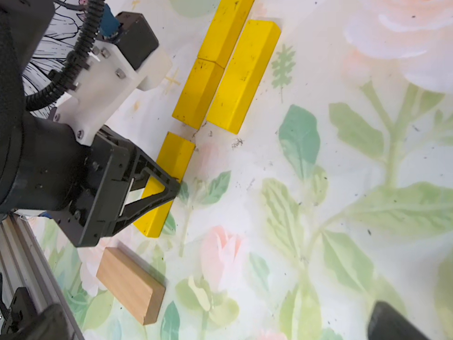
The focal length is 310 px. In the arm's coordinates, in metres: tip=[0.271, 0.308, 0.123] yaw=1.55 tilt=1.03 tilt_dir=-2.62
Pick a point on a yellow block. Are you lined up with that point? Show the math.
Yellow block: pixel (257, 44)
Where the gripper would land if lowered vertically: (351, 292)
Gap right in the picture ≈ -0.047 m
Gap up in the picture ≈ 0.173 m
Picture right, in the arm's axes = (cos(yaw), sin(yaw)) = (cos(1.55), sin(1.55)) = (0.021, 1.000)
Picture up, in the arm's axes = (-sin(yaw), cos(yaw)) = (-1.000, 0.021)
Move = gap right · picture right + gap up · picture up = -0.047 · (0.021, 1.000) + 0.173 · (-1.000, 0.021) = (-0.174, -0.043) m
Target = tip + move = (0.271, 0.308) + (-0.174, -0.043) = (0.097, 0.265) m
Length of the move = √((-0.174)² + (-0.043)²) = 0.179 m
Lined up (within 0.02 m)? 0.179 ≥ 0.02, so no
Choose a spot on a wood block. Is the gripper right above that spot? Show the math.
Wood block: pixel (131, 283)
Where the gripper would land if lowered vertically: (351, 292)
Gap right in the picture ≈ -0.192 m
Gap up in the picture ≈ -0.003 m
Picture right, in the arm's axes = (cos(yaw), sin(yaw)) = (cos(1.55), sin(1.55)) = (0.021, 1.000)
Picture up, in the arm's axes = (-sin(yaw), cos(yaw)) = (-1.000, 0.021)
Move = gap right · picture right + gap up · picture up = -0.192 · (0.021, 1.000) + (-0.003) · (-1.000, 0.021) = (-0.001, -0.192) m
Target = tip + move = (0.271, 0.308) + (-0.001, -0.192) = (0.270, 0.116) m
Length of the move = √((-0.001)² + (-0.192)²) = 0.192 m
Lined up (within 0.02 m)? 0.192 ≥ 0.02, so no
